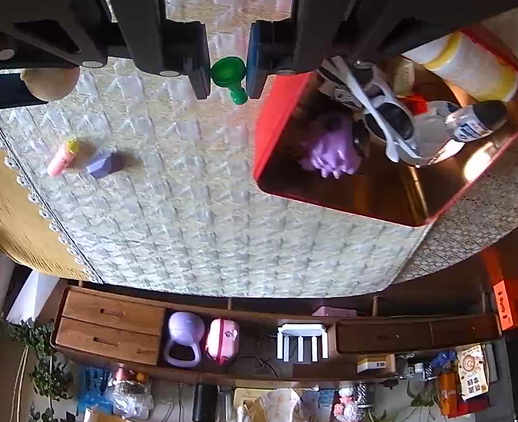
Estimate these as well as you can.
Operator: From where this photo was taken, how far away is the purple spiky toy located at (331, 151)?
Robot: 0.26 m.
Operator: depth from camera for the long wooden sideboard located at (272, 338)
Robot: 1.86 m.
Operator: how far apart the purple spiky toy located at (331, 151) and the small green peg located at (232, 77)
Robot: 0.14 m.
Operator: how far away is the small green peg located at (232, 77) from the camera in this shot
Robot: 0.14 m.
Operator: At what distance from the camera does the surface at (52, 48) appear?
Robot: 0.07 m.
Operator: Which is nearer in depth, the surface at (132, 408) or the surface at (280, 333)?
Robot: The surface at (132, 408).
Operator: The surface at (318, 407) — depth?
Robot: 1.71 m.
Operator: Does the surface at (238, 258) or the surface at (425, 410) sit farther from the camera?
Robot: The surface at (425, 410).
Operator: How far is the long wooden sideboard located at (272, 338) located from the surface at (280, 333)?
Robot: 0.13 m.
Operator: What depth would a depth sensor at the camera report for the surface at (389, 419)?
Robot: 1.66 m.
